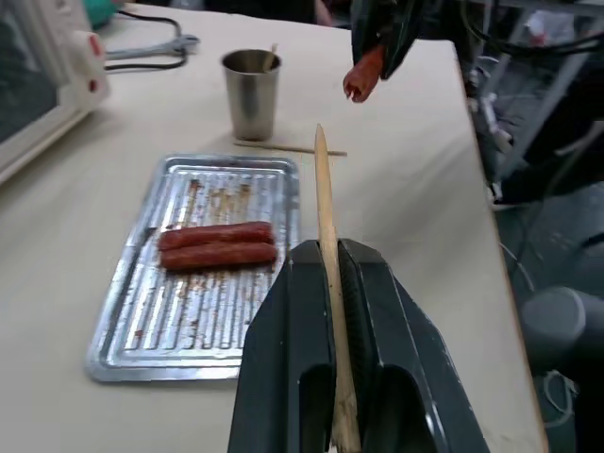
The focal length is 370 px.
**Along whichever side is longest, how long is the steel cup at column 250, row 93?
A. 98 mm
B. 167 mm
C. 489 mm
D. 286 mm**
A. 98 mm

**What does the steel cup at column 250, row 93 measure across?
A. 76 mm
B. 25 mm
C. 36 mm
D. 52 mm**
D. 52 mm

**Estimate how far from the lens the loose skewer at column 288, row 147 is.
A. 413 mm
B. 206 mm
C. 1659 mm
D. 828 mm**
A. 413 mm

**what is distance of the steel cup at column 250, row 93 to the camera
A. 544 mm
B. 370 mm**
B. 370 mm

